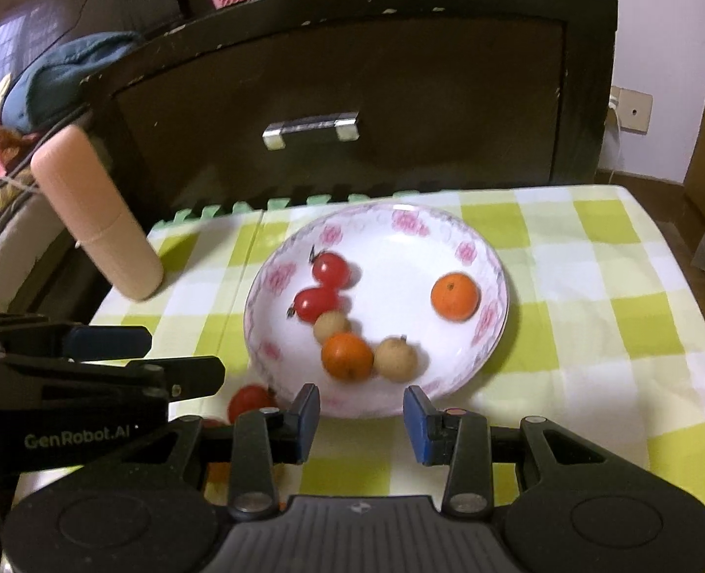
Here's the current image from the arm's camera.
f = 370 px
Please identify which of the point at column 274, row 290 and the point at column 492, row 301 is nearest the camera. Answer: The point at column 492, row 301, by the look of it.
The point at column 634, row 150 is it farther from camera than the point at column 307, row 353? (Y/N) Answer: Y
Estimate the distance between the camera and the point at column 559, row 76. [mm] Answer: I'd estimate 234 mm.
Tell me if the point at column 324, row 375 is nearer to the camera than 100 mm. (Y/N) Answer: N
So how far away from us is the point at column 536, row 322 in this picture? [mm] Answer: Approximately 237 mm.
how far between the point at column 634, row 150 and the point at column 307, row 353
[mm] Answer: I'd say 803 mm.
